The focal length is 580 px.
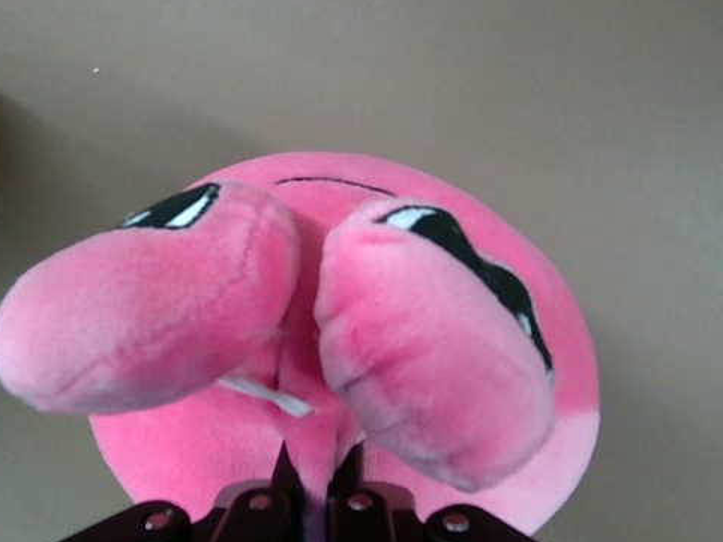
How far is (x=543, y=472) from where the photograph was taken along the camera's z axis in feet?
0.650

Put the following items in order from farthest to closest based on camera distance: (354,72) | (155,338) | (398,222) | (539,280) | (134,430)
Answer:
(354,72) → (539,280) → (134,430) → (398,222) → (155,338)

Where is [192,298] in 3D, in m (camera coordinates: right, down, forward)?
(-0.035, 0.006, 0.122)

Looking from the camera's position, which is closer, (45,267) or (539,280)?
(45,267)

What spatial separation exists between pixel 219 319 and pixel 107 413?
0.093 ft

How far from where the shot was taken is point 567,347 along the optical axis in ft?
0.664

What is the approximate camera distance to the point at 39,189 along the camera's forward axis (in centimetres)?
39.5

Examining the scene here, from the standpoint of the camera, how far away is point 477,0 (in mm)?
356

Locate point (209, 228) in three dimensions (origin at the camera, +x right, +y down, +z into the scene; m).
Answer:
(-0.036, -0.010, 0.137)

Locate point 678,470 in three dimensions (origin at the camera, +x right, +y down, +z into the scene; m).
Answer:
(0.228, 0.143, 0.417)

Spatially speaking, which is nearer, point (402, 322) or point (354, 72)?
point (402, 322)

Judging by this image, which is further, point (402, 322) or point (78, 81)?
point (78, 81)

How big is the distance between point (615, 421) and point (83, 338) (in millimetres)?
391

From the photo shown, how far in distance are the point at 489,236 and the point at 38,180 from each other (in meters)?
0.336

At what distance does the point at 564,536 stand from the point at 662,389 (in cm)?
13.1

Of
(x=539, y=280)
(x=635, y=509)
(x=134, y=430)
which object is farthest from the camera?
(x=635, y=509)

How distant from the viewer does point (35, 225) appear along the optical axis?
0.401 metres

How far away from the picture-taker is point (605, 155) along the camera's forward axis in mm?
372

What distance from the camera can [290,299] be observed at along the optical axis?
0.482 ft

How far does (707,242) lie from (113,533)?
15.49 inches

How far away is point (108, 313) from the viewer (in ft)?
0.377

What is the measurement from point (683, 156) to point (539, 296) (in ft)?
0.796

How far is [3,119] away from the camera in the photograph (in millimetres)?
386
